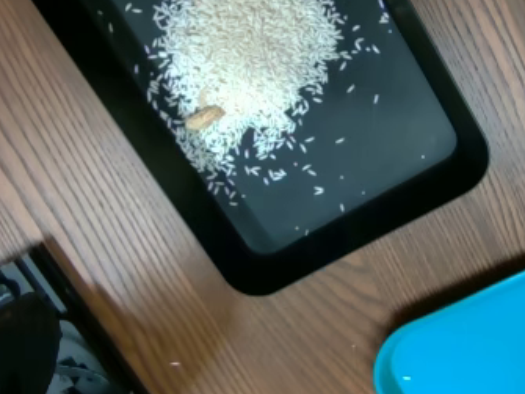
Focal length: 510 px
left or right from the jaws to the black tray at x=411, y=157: right
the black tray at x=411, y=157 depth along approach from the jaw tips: 23.6 centimeters
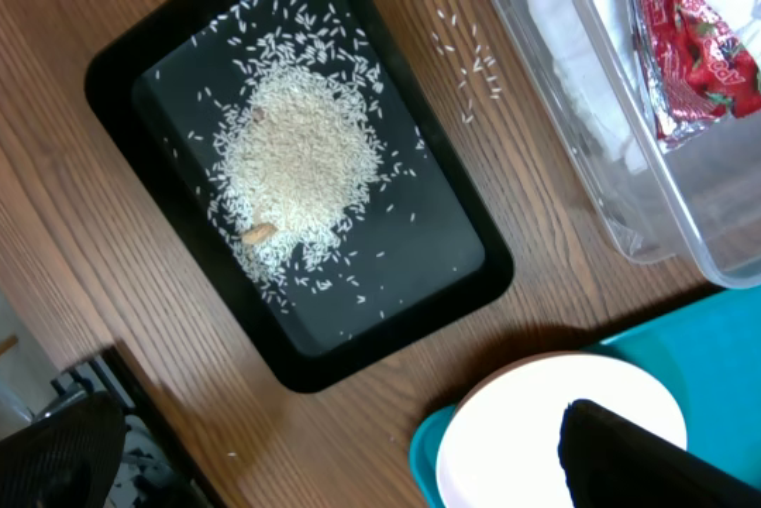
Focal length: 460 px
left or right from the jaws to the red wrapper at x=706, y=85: right
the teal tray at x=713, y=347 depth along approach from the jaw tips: 21.0 centimeters
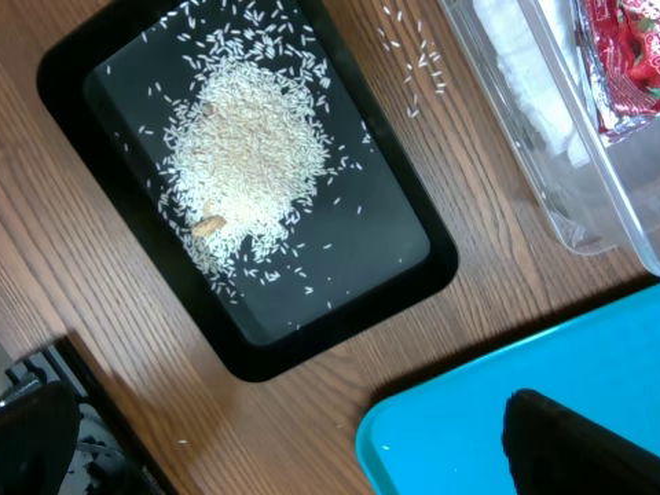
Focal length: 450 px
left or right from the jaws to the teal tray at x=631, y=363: right
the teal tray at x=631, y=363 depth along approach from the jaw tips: 20.5 centimeters
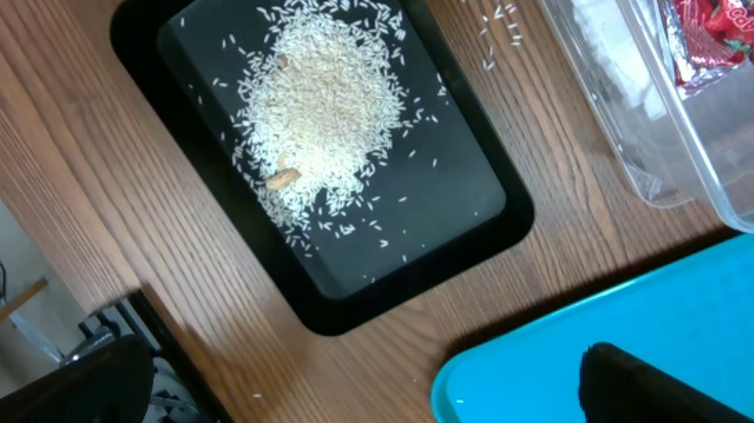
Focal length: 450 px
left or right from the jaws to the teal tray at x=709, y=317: right
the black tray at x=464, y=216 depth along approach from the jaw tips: 23.6 centimeters
